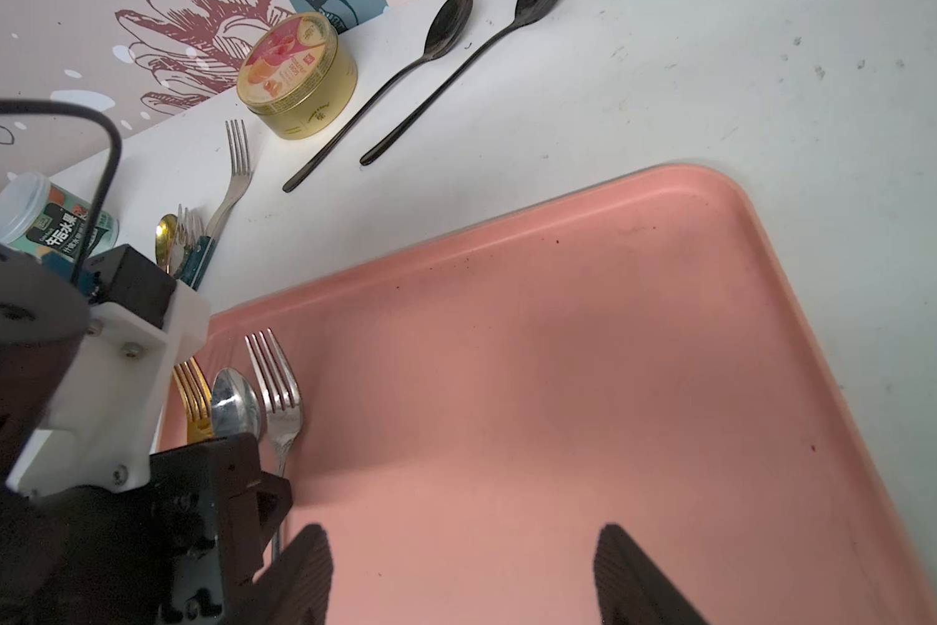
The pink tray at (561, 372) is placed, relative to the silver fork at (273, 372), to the right in this shot.
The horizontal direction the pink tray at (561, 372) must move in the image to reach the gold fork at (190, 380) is left.
